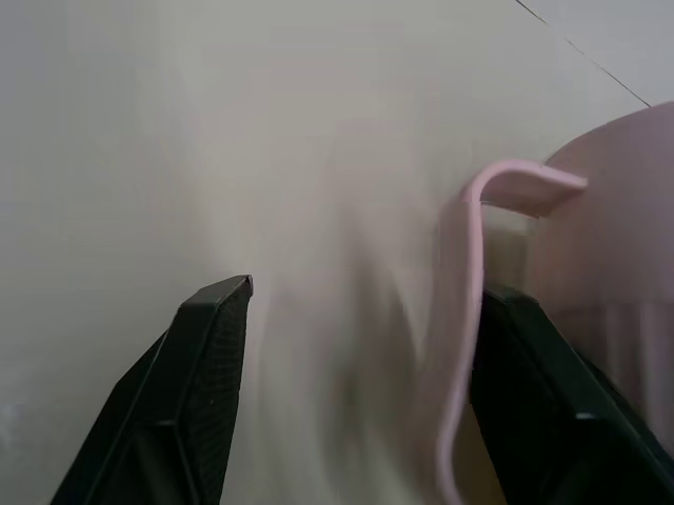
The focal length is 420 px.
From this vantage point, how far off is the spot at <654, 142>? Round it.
8 centimetres.

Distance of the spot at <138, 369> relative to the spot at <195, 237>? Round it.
6 centimetres.

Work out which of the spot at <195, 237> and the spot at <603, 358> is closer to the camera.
The spot at <603, 358>.

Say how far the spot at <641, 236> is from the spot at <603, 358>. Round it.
2 centimetres.

